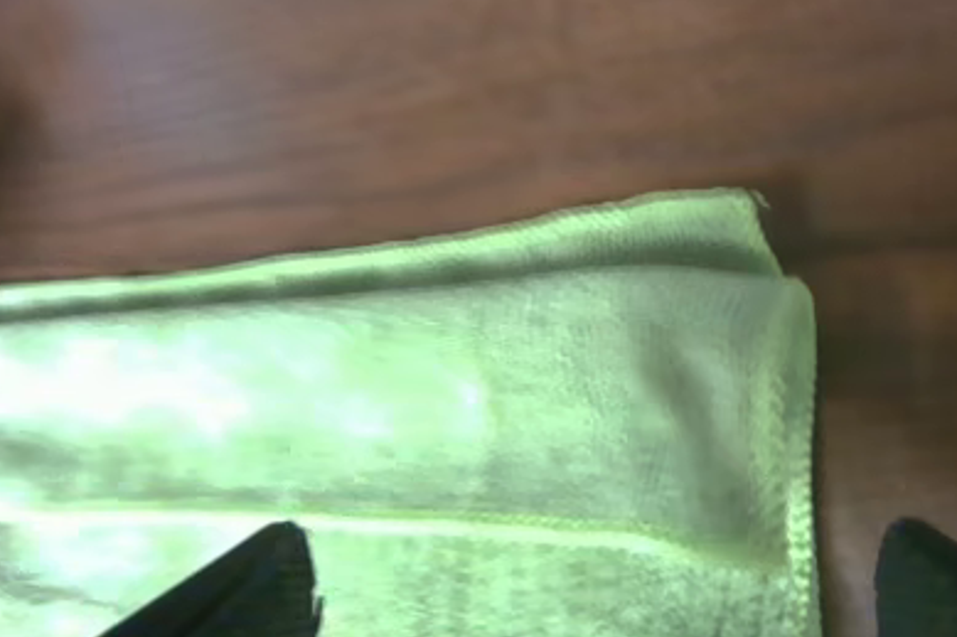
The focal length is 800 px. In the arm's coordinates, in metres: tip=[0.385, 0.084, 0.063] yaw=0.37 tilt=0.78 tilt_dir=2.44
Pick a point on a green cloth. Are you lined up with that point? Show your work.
Green cloth: pixel (510, 397)
Where the gripper would land if lowered vertically: (717, 551)
Gap right in the image: about -0.043 m
Gap up in the image: about 0.030 m
Image right, in the arm's axes = (cos(yaw), sin(yaw)) = (cos(0.37), sin(0.37)) = (0.932, 0.362)
Image up, in the arm's axes = (-sin(yaw), cos(yaw)) = (-0.362, 0.932)
Move = gap right * image right + gap up * image up = -0.043 * (0.932, 0.362) + 0.030 * (-0.362, 0.932) = (-0.051, 0.012) m
New position = tip + move = (0.385, 0.084) + (-0.051, 0.012) = (0.334, 0.096) m
Length of the move = sqrt((-0.051)^2 + 0.012^2) = 0.052 m
Lined up (within 0.02 m)? 0.052 >= 0.02, so no
